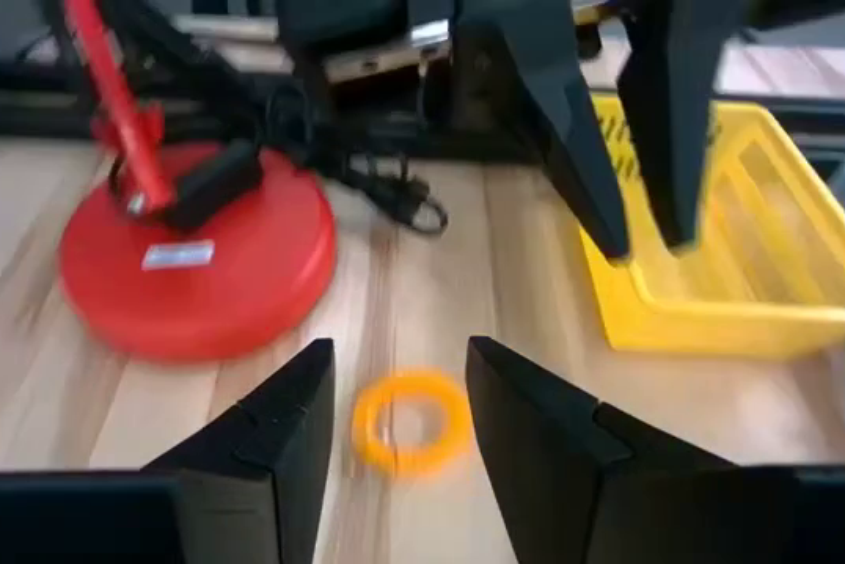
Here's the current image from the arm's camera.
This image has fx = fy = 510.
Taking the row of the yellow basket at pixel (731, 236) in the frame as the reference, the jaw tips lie below it.
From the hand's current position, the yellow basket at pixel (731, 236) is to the right.
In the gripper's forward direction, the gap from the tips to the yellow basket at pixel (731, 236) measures 190 millimeters.
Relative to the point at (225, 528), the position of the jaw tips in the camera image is higher.
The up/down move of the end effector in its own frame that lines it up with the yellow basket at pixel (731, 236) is 26 millimeters down.
